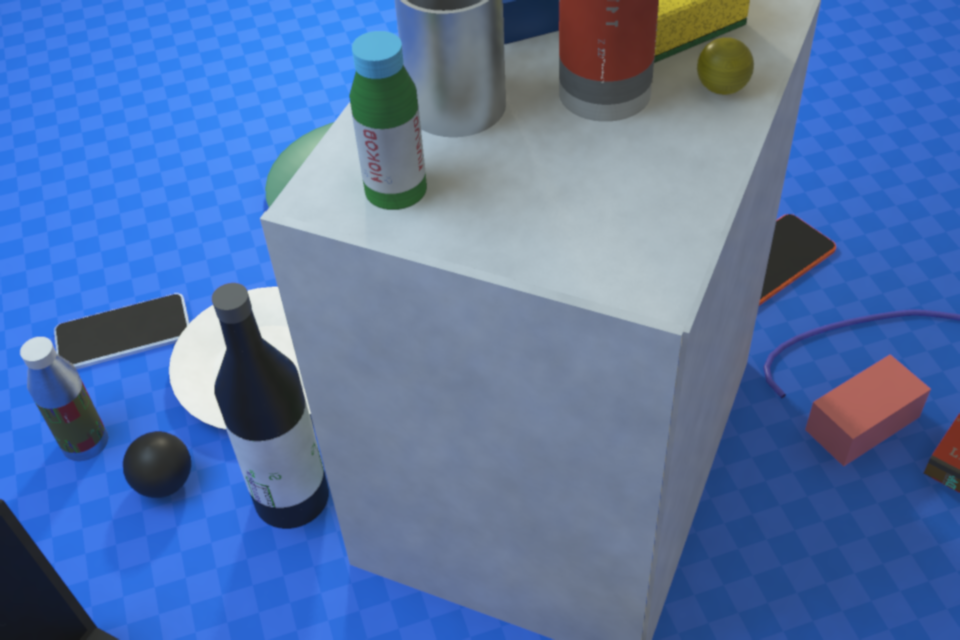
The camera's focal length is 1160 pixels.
Input: please estimate depth for the bottle at pixel x=386, y=123
(Unit: metres)
Output: That's 0.716 m.
Input: What distance is the surface at x=158, y=634 from the camera at? (Unit: metres)
Output: Depth: 1.080 m.
Input: Checking: how far is the ball at pixel x=725, y=66 from the surface at x=894, y=378? (Unit: metres)
Output: I get 0.506 m.
Input: Which has the lower depth value, the ball at pixel x=725, y=66 or the surface at x=935, y=89?
Output: The ball at pixel x=725, y=66 is closest.
Input: camera to the surface at x=876, y=371 distance pls
(Unit: metres)
Output: 1.184 m, roughly.
Input: Identify whichever of the surface at x=894, y=378 and the surface at x=864, y=201 lies farther from the camera.
Output: The farther one is the surface at x=864, y=201.
Input: What depth does the camera see the surface at x=796, y=482 at? (Unit: metres)
Output: The depth is 1.157 m.
Input: Is the separation between the surface at x=112, y=230 and the camera under 0.9 m? (yes/no)
Output: No.
